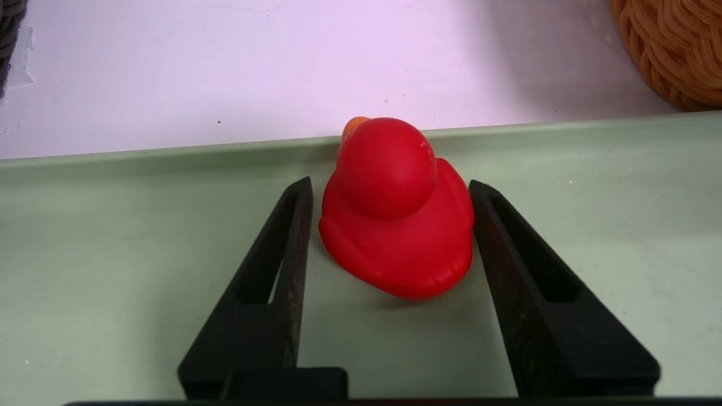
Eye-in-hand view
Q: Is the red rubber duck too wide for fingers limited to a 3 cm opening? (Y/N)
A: Y
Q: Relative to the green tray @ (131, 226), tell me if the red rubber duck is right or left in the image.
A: right
